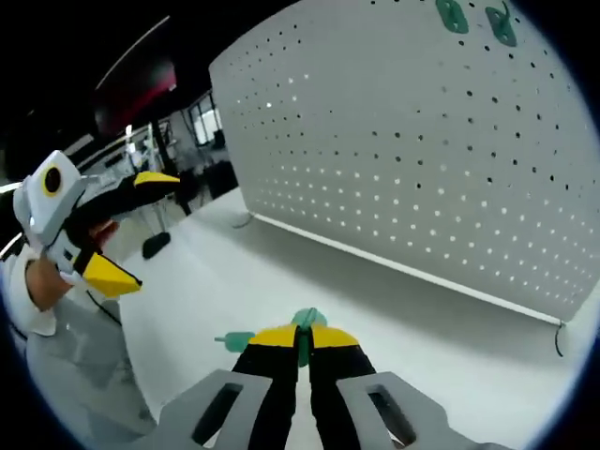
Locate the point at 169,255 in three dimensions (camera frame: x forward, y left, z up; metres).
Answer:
(0.390, 0.318, -0.056)

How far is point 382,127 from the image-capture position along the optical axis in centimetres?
17.3

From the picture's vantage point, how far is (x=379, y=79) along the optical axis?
14.2 centimetres

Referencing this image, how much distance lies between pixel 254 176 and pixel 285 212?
0.316 ft

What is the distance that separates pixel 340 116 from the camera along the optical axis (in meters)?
0.195

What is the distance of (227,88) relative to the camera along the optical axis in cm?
27.7

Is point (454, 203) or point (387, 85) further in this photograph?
point (454, 203)

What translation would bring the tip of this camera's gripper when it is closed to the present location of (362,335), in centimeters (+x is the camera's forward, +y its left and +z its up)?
(6.5, -5.4, -6.0)

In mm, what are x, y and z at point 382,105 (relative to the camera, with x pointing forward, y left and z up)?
(158, -78, 126)

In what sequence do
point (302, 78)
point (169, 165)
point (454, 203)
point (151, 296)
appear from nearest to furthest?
point (454, 203) < point (302, 78) < point (151, 296) < point (169, 165)

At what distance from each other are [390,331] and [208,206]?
1.956 ft

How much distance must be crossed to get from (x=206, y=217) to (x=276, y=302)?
374mm

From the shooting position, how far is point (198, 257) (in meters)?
0.365

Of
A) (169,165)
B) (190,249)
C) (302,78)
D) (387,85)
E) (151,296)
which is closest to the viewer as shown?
(387,85)

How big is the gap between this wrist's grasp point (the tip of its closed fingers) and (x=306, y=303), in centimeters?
12.3

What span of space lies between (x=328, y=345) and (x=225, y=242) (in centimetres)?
36.0

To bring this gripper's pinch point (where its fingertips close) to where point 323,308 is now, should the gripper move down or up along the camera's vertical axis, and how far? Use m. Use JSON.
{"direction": "down", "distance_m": 0.040}

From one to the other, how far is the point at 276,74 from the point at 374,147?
17.0cm

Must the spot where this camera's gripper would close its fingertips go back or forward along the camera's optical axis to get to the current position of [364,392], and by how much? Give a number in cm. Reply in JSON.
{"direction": "back", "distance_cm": 8.2}

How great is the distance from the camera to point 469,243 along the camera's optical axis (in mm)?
166

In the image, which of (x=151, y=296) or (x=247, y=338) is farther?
(x=151, y=296)

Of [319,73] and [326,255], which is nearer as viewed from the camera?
[319,73]

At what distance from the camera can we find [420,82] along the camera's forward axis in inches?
4.66

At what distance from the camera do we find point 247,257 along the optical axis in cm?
34.1

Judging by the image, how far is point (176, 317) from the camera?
0.242 metres

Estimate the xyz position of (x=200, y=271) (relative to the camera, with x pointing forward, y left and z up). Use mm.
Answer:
(328, 192, -74)

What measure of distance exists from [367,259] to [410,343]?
146 mm
